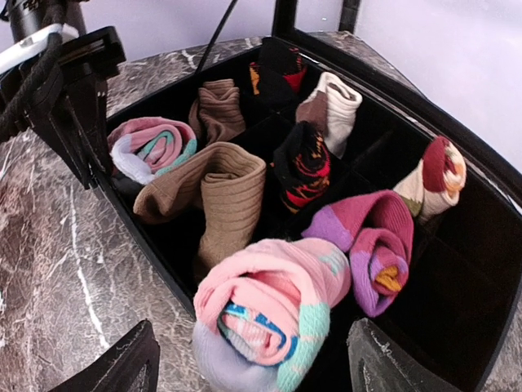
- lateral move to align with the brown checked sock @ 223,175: left by 2 cm
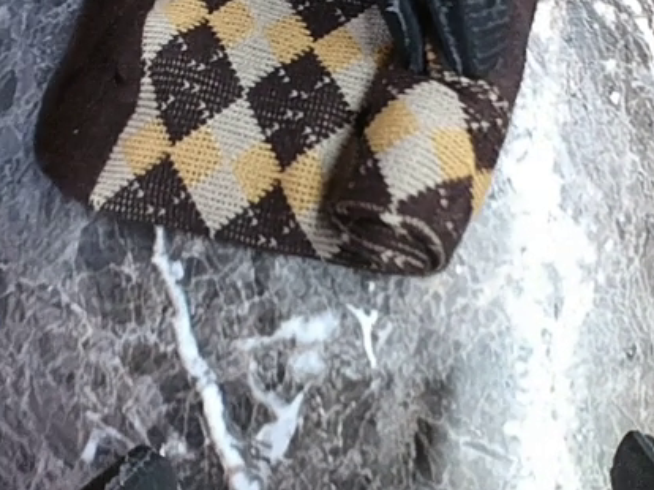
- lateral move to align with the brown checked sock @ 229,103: left by 4 cm
